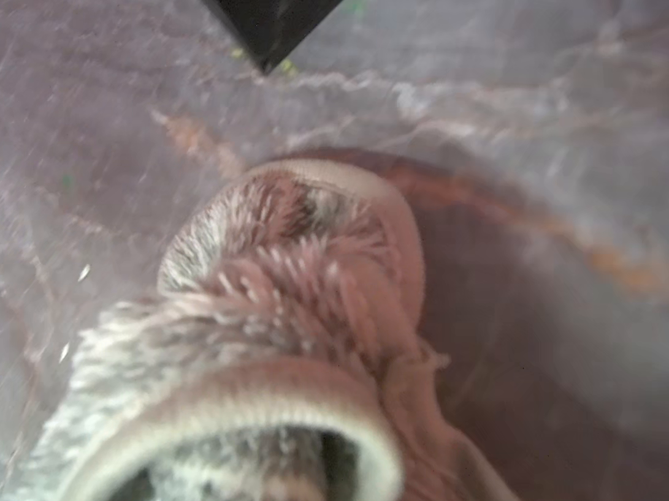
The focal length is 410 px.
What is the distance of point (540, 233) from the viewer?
11.2 centimetres

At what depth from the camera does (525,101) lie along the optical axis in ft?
0.40

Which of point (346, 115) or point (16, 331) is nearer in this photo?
point (346, 115)

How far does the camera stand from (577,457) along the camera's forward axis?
0.321 ft

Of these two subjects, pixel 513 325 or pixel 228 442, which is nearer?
pixel 228 442

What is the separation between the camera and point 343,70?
142mm

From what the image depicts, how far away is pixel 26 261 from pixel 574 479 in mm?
206

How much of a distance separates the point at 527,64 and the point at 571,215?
4.3 cm

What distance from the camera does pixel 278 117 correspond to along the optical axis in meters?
0.15

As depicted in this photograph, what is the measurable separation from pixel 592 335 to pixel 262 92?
4.75 inches

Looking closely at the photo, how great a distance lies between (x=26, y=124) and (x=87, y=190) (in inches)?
2.76

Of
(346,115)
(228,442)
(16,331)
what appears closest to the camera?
(228,442)

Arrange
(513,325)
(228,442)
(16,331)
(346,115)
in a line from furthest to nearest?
(16,331), (346,115), (513,325), (228,442)

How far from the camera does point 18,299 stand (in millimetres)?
163

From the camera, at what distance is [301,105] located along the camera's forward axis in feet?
0.47

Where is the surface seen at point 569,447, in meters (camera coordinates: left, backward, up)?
(-0.050, -0.099, -0.040)

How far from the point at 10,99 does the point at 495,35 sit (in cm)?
23.9

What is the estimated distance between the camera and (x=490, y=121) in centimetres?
12.3

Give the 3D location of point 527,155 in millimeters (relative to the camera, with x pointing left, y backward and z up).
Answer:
(-49, -118, 23)

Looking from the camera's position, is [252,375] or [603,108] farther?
[603,108]

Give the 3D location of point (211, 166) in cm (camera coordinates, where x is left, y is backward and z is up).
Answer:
(4.7, -14.9, 2.9)

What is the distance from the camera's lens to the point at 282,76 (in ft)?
0.49
